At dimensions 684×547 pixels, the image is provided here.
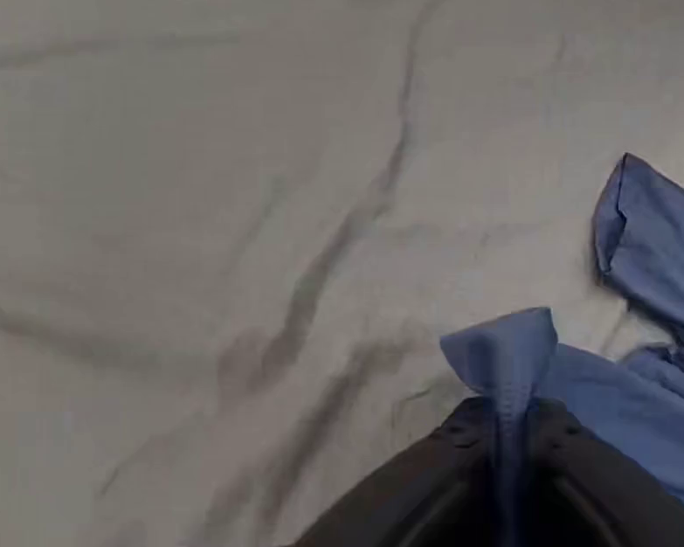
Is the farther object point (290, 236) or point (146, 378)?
point (290, 236)

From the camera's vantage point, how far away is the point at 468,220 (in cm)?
35.4

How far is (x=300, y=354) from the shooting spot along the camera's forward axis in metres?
0.29

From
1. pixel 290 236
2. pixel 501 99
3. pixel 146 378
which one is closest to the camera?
pixel 146 378

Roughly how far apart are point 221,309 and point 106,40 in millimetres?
279

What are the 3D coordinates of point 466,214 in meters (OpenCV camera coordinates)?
(0.091, -0.043, 0.357)

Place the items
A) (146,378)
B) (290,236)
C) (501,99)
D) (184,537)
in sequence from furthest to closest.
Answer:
1. (501,99)
2. (290,236)
3. (146,378)
4. (184,537)

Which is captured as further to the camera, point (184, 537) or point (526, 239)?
point (526, 239)

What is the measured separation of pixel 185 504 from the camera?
0.793ft

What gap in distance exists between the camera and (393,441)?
0.27m

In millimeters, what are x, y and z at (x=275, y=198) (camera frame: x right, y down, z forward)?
(-46, -49, 341)

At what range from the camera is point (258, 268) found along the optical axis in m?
0.31

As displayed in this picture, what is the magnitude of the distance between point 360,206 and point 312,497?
192 mm

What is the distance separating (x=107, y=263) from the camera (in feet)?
0.98

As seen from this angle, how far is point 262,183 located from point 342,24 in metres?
0.21

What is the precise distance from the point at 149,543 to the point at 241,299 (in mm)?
149

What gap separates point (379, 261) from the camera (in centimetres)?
32.7

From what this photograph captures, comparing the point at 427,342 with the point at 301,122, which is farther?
the point at 301,122

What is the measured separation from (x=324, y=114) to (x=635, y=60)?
1.441 ft

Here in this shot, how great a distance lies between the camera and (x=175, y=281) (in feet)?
0.99

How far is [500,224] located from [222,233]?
0.651 ft

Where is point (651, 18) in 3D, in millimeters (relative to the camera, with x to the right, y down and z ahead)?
(480, -412, 613)

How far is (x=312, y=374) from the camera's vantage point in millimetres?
286
